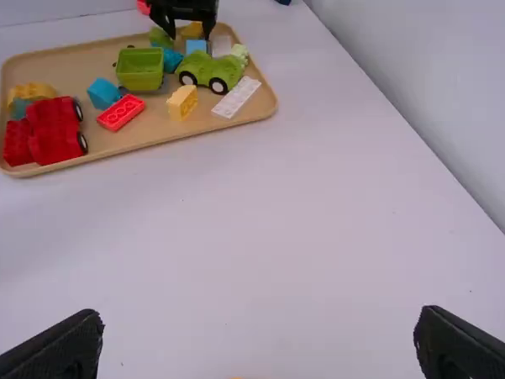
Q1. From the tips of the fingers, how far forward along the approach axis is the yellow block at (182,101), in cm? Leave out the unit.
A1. 39.5

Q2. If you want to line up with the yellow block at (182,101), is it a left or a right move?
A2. left

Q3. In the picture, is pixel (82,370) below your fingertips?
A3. yes

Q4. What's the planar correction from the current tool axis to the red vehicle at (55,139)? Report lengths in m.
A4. left 0.253, down 0.029

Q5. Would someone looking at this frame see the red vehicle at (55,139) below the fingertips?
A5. no

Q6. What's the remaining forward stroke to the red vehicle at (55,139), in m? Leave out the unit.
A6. 0.326

